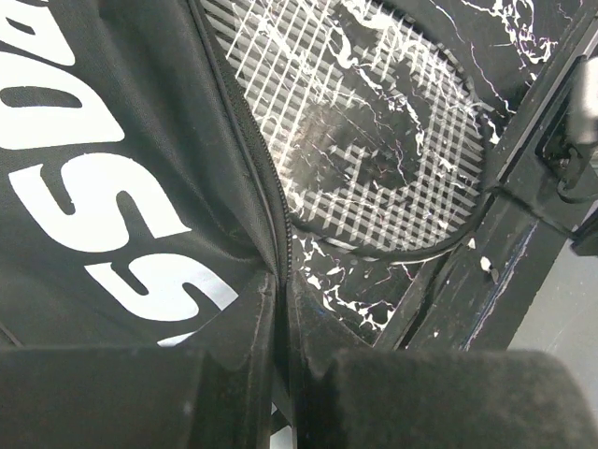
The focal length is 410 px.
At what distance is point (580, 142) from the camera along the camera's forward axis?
217 mm

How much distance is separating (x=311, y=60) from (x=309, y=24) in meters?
0.03

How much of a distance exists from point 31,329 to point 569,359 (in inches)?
22.07

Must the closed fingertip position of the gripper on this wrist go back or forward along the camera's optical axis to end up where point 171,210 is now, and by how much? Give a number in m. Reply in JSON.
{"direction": "forward", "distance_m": 0.116}

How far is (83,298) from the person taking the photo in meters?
0.24

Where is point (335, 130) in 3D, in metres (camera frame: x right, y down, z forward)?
(0.030, -0.077, 0.334)

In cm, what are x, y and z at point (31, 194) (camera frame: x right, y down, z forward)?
(-15.4, -1.8, 22.7)

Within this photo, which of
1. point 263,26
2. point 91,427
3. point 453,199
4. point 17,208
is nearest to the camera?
point 91,427

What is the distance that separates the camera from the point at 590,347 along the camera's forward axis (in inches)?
20.12

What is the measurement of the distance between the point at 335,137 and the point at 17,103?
220mm

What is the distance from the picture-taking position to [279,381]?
11.9 cm

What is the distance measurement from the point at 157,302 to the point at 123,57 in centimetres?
15.6

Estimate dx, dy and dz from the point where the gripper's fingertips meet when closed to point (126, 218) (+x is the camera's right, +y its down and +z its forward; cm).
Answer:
(-10.3, -2.3, 10.5)

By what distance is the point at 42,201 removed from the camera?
230 mm

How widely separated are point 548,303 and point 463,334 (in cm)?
12.7

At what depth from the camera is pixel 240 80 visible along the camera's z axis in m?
0.30

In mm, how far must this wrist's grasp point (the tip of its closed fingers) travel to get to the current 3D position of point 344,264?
205

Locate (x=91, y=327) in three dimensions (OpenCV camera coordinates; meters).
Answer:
(-0.124, 0.061, 0.235)

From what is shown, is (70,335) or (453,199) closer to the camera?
(70,335)

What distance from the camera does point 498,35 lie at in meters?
0.40

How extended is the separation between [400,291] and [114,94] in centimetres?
28.3

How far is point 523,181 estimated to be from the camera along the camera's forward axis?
43.7cm

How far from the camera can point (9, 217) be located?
221 mm

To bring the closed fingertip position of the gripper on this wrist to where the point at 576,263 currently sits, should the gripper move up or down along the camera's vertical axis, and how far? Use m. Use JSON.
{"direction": "down", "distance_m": 0.026}

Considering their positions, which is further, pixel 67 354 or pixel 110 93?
pixel 110 93

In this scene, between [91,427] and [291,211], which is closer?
[91,427]

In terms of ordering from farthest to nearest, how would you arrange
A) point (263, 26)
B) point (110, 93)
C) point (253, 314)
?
point (263, 26), point (110, 93), point (253, 314)
